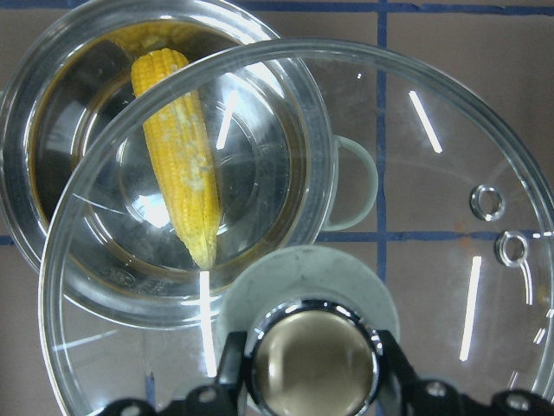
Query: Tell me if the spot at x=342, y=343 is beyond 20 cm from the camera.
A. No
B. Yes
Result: A. No
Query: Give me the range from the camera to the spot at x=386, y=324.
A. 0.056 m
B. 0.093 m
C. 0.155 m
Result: C. 0.155 m
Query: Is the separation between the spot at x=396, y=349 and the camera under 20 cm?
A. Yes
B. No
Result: A. Yes
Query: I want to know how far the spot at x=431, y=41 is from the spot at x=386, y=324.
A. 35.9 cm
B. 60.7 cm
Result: A. 35.9 cm
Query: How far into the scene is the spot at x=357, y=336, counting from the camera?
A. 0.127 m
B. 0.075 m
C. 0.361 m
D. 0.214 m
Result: A. 0.127 m
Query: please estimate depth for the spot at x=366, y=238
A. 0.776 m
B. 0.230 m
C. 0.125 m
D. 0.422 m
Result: D. 0.422 m
